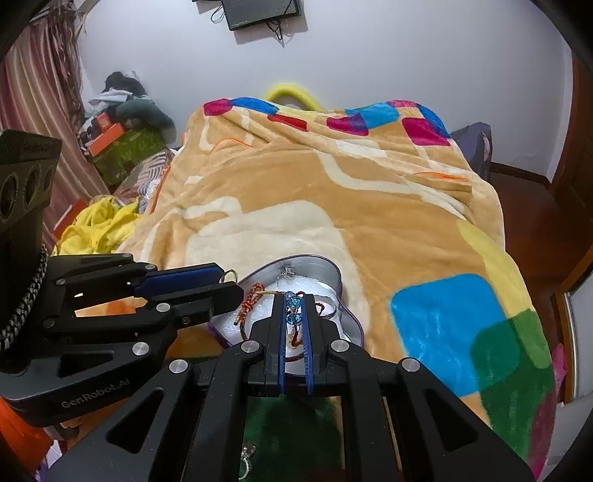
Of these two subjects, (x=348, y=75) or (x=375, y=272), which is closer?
(x=375, y=272)

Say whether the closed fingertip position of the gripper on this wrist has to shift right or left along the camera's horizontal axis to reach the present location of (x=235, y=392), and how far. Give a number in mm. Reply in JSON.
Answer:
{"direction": "left", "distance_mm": 17}

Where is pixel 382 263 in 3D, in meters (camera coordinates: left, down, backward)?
(-0.082, 0.016, -0.188)

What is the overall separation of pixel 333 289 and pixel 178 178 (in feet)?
1.63

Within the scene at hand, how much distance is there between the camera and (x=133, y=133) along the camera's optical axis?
119.9 centimetres

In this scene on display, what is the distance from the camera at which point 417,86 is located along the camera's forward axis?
2.914ft

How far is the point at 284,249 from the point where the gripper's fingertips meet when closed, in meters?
0.10

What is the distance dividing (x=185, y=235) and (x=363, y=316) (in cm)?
21.8

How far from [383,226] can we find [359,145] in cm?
36.0

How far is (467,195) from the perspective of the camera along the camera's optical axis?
29.6 cm

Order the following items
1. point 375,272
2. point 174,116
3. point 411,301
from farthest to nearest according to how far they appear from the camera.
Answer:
1. point 174,116
2. point 375,272
3. point 411,301

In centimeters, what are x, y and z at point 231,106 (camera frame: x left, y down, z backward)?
(15.9, -38.7, -54.0)

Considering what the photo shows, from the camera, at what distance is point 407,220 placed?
0.21 m

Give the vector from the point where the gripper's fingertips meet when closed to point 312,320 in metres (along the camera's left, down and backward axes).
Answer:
(-0.009, -0.003, 0.032)

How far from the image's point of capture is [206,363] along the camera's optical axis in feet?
0.24

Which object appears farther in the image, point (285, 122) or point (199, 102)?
point (199, 102)

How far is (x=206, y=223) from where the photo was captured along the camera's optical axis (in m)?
0.27

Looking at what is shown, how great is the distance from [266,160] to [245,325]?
0.23 m

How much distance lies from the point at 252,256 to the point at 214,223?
78 mm

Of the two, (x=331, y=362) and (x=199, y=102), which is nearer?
(x=331, y=362)

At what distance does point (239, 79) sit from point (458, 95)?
4.289ft

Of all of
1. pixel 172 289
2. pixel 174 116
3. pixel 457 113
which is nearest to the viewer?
pixel 172 289

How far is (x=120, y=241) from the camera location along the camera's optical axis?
18.16 inches

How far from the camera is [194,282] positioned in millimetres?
133

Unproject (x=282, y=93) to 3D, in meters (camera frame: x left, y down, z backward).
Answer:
(0.033, -0.875, -1.119)

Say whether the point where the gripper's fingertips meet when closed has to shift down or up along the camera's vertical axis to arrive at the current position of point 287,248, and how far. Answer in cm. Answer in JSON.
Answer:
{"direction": "up", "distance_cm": 3.3}

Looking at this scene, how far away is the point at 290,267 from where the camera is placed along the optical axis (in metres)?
0.18
